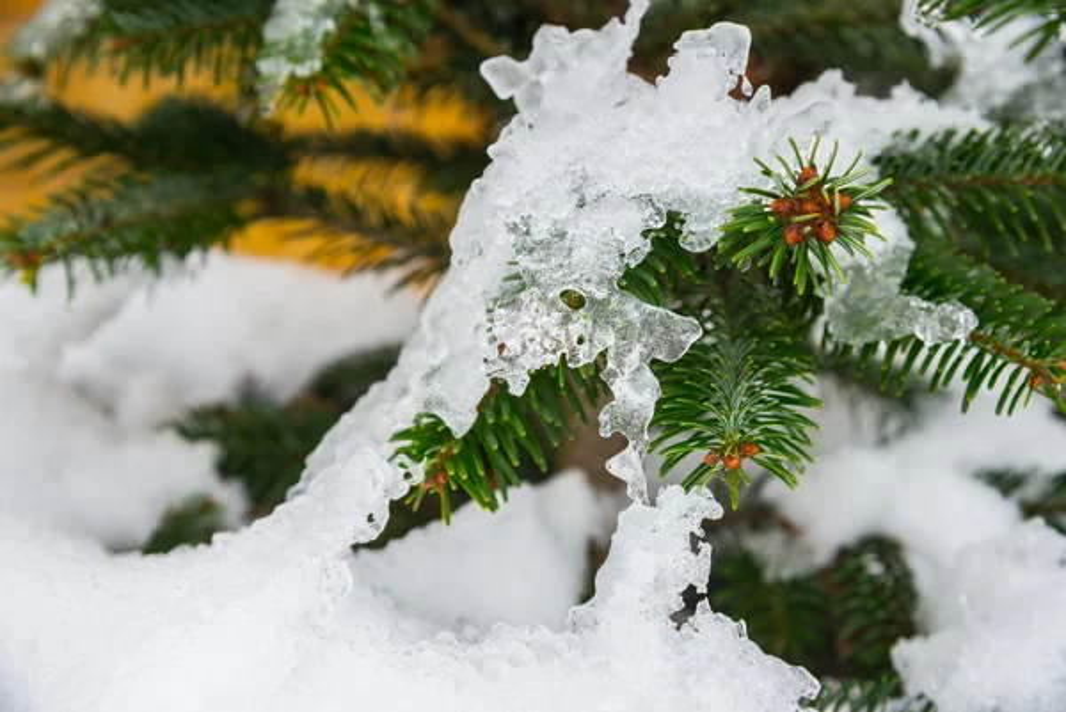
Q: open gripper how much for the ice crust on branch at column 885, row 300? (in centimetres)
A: 3.3 cm
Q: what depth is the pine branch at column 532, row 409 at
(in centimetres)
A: 31.2 cm
